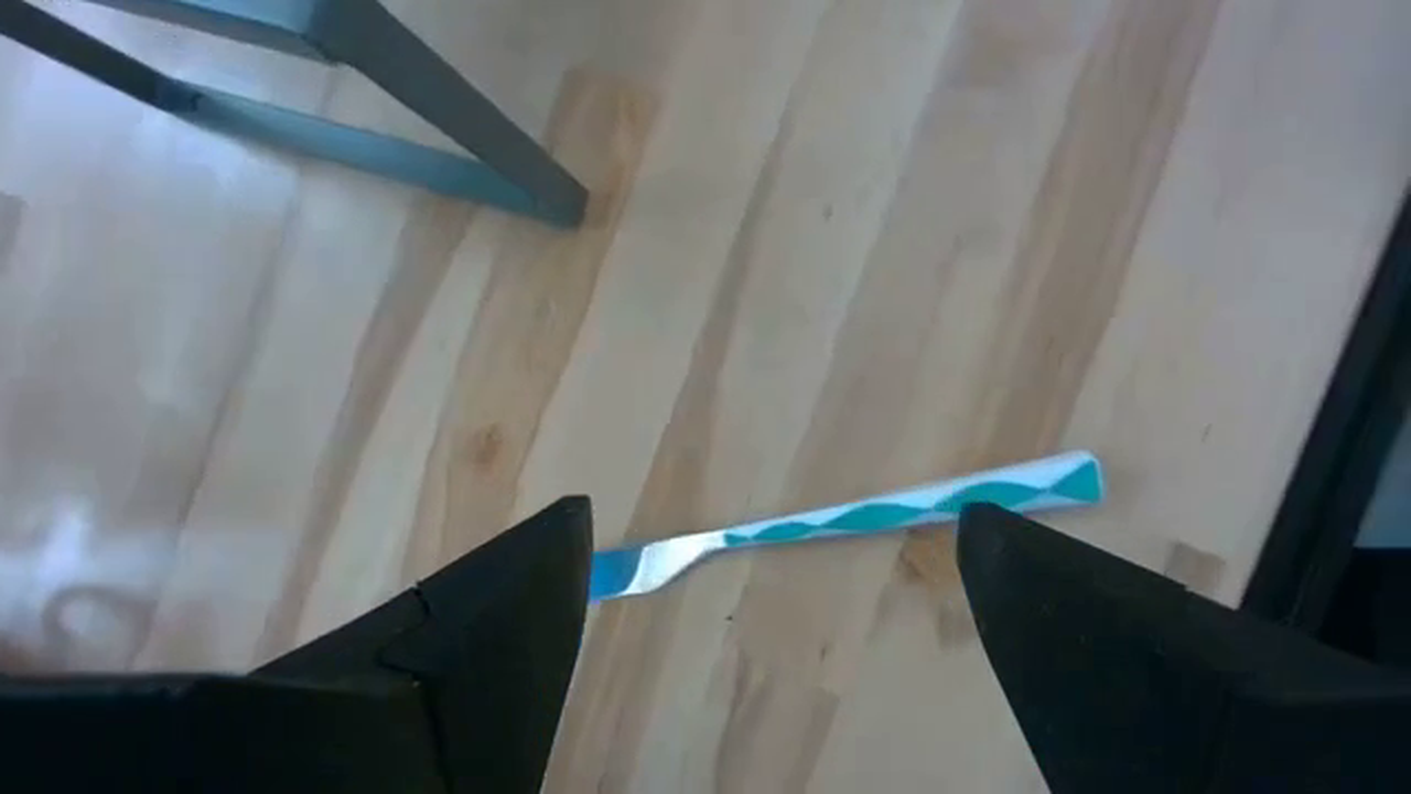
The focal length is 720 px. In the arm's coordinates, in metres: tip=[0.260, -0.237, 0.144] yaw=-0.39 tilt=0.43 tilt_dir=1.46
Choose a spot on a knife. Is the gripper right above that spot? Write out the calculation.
Knife: pixel (849, 523)
Spot straight below the gripper: (795, 485)
Offset right in the picture: about 0.018 m
Offset up in the picture: about -0.012 m
Picture right, in the arm's axes = (cos(yaw), sin(yaw)) = (cos(-0.39), sin(-0.39)) = (0.925, -0.380)
Picture up, in the arm's axes = (-sin(yaw), cos(yaw)) = (0.380, 0.925)
Move = offset right * picture right + offset up * picture up = 0.018 * (0.925, -0.380) + (-0.012) * (0.380, 0.925) = (0.012, -0.018) m
Goal = tip + move = (0.260, -0.237) + (0.012, -0.018) = (0.272, -0.255) m
Length of the move = sqrt(0.012^2 + (-0.018)^2) = 0.022 m
Lined up (within 0.02 m)? 0.022 >= 0.02, so no
